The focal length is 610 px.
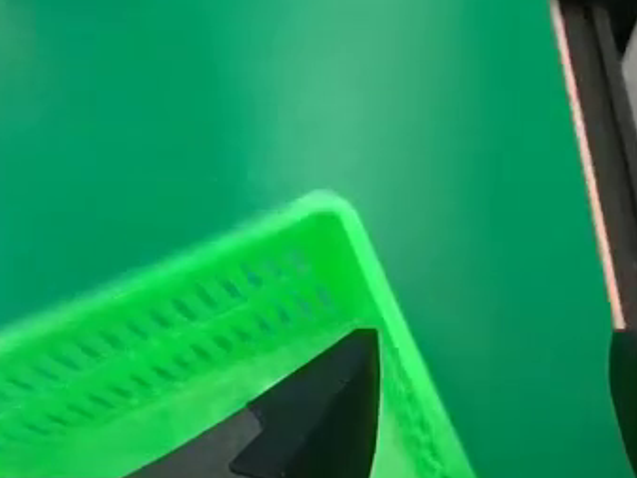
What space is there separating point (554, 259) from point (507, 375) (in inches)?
1.71

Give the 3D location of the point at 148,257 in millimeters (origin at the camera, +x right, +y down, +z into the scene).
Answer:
(-60, 7, 238)

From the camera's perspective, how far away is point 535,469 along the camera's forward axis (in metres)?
0.176

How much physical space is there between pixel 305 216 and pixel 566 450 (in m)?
0.107

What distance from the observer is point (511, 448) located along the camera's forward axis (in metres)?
0.181

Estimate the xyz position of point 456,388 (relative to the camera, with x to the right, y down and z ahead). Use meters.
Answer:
(0.044, 0.048, 0.192)

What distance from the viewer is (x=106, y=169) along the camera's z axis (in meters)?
0.260

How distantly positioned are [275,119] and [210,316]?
0.316 ft

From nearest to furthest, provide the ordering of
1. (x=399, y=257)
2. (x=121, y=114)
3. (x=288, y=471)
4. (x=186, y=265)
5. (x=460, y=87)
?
(x=288, y=471) → (x=186, y=265) → (x=399, y=257) → (x=460, y=87) → (x=121, y=114)

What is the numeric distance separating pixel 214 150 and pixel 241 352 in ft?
0.282

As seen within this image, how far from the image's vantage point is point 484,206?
0.215 m

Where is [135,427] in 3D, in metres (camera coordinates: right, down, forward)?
(-0.058, 0.062, 0.212)

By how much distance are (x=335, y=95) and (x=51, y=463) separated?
6.45 inches

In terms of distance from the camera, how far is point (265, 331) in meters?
0.201

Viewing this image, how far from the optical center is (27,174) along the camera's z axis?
0.267 metres

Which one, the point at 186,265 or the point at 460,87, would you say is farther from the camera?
the point at 460,87

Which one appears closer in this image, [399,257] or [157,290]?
[157,290]

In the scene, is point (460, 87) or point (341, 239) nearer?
point (341, 239)

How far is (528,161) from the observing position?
218mm

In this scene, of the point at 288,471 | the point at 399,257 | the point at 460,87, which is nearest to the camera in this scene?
the point at 288,471

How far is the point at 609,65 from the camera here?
9.14 inches

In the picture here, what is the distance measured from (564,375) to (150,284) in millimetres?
126

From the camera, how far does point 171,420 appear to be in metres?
0.210
